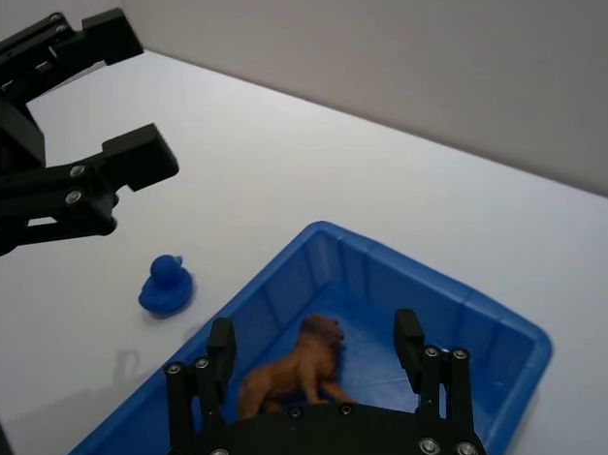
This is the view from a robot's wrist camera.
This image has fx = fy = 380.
Is the separation between the duck at pixel column 166, row 285 and the camera under 500 mm? -> Yep.
What distance is point column 554, row 71 from the camera at? Tell me briefly. -> Roughly 339 mm.
How far are the duck at pixel column 166, row 285 and point column 351, row 69 from each other? Tell me briefly. -> Close to 355 mm.
does point column 599, row 102 sit further than 670 mm away from the lens -> Nope.
In terms of depth, which comes first from the camera: point column 394, row 421 or point column 561, row 14? Tell me briefly. -> Point column 394, row 421, it seems.
Depth reading at point column 542, row 87? Answer in a sentence. -> Point column 542, row 87 sits about 354 mm away.
Please compute the straight-line distance between point column 599, row 102 and point column 561, row 14. Tell me briefly. -> About 82 mm, straight-line.
